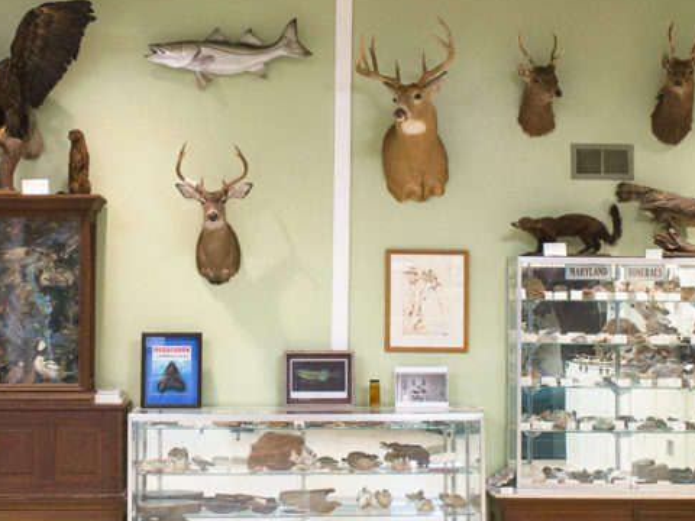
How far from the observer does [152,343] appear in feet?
19.3

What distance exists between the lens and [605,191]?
6147 mm

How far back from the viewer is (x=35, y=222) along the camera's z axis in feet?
18.7

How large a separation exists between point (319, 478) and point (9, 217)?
6.63 feet

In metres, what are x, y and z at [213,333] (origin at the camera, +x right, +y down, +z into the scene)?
(-0.70, 0.38, 6.00)

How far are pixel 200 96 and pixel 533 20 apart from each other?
1.84 metres

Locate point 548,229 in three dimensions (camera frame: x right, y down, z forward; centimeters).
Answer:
(104, -16, 598)

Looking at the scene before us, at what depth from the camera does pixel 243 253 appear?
6006mm

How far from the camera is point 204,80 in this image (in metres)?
5.96

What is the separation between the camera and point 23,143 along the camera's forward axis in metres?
5.79

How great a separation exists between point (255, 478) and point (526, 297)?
1634 millimetres

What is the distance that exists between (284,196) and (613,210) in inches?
68.6

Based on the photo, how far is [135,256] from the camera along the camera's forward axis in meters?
5.97

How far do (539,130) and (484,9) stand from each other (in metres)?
0.72

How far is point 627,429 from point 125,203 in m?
2.84

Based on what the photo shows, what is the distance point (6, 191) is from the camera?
557 cm

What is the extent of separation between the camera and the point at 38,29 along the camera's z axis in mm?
5703

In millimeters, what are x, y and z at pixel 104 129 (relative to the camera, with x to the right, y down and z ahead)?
(-1281, -691, 5954)
